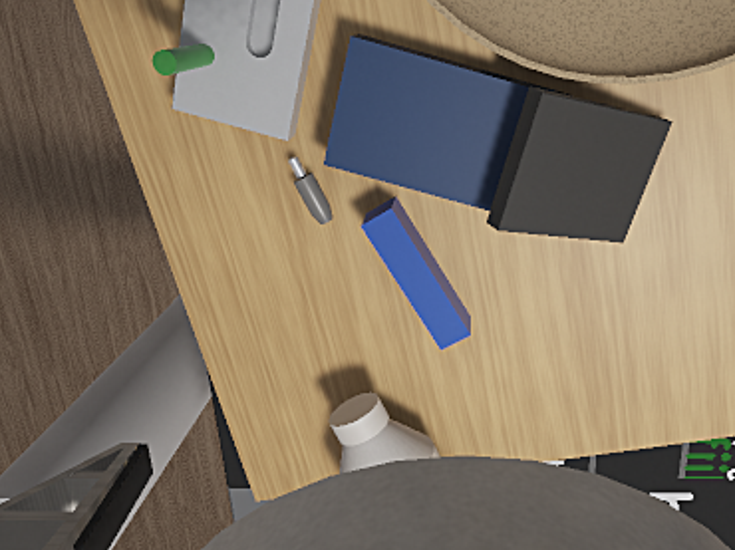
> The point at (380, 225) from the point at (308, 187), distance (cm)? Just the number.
4.3
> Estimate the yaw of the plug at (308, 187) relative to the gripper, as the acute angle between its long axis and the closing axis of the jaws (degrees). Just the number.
65
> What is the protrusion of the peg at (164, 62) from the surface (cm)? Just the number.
4.8
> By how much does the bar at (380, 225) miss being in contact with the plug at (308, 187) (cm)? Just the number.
1.7
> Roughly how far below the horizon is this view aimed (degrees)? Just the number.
68
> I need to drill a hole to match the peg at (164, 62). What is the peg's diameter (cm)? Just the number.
1.0
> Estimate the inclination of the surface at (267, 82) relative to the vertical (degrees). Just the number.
90
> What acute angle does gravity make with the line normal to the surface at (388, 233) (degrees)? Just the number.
0
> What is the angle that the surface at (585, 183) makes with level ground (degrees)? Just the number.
31
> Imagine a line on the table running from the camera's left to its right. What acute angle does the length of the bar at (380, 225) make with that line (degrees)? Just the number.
57
